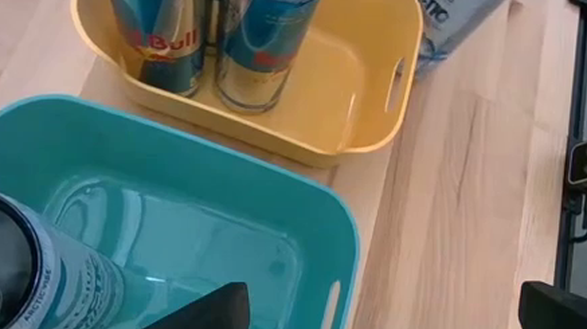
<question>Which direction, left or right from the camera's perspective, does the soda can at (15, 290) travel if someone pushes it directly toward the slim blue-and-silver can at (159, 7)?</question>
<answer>Right</answer>
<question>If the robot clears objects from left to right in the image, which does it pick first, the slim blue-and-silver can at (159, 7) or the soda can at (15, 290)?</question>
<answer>The soda can</answer>
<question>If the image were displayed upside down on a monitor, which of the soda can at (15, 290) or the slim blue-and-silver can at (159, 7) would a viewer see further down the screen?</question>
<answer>The slim blue-and-silver can</answer>
